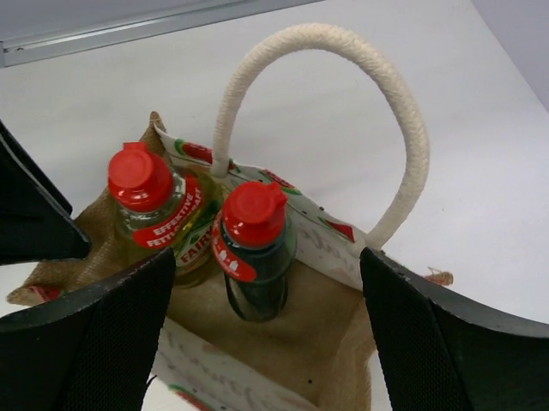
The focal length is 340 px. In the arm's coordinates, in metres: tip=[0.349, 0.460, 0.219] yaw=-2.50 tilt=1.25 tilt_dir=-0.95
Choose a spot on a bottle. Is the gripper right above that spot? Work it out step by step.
Bottle: pixel (254, 239)
Where the gripper would land: (262, 267)
Error right in the picture: about -0.005 m
Error up in the picture: about 0.009 m
Picture right, in the arm's axes = (cos(yaw), sin(yaw)) = (cos(-2.50), sin(-2.50)) = (-0.801, -0.598)
Picture up, in the arm's axes = (-sin(yaw), cos(yaw)) = (0.598, -0.801)
Move = error right * picture right + error up * picture up = -0.005 * (-0.801, -0.598) + 0.009 * (0.598, -0.801) = (0.009, -0.004) m
New position = tip + move = (0.349, 0.460) + (0.009, -0.004) = (0.358, 0.456) m
Length of the move = sqrt(0.009^2 + (-0.004)^2) = 0.010 m
Lined up (within 0.02 m)? 0.010 < 0.02, so yes
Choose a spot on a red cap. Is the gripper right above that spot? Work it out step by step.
Red cap: pixel (140, 175)
Where the gripper would land: (262, 267)
Error right in the picture: about -0.058 m
Error up in the picture: about 0.033 m
Picture right, in the arm's axes = (cos(yaw), sin(yaw)) = (cos(-2.50), sin(-2.50)) = (-0.801, -0.598)
Picture up, in the arm's axes = (-sin(yaw), cos(yaw)) = (0.598, -0.801)
Move = error right * picture right + error up * picture up = -0.058 * (-0.801, -0.598) + 0.033 * (0.598, -0.801) = (0.066, 0.008) m
New position = tip + move = (0.349, 0.460) + (0.066, 0.008) = (0.415, 0.468) m
Length of the move = sqrt(0.066^2 + 0.008^2) = 0.066 m
Lined up (within 0.02 m)? 0.066 >= 0.02, so no
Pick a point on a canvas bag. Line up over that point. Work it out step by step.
Canvas bag: pixel (302, 360)
Where the gripper would land: (262, 267)
Error right in the picture: about 0.049 m
Error up in the picture: about -0.054 m
Picture right, in the arm's axes = (cos(yaw), sin(yaw)) = (cos(-2.50), sin(-2.50)) = (-0.801, -0.598)
Picture up, in the arm's axes = (-sin(yaw), cos(yaw)) = (0.598, -0.801)
Move = error right * picture right + error up * picture up = 0.049 * (-0.801, -0.598) + (-0.054) * (0.598, -0.801) = (-0.072, 0.014) m
New position = tip + move = (0.349, 0.460) + (-0.072, 0.014) = (0.277, 0.474) m
Length of the move = sqrt((-0.072)^2 + 0.014^2) = 0.073 m
Lined up before moving (within 0.02 m)? 0.073 >= 0.02, so no
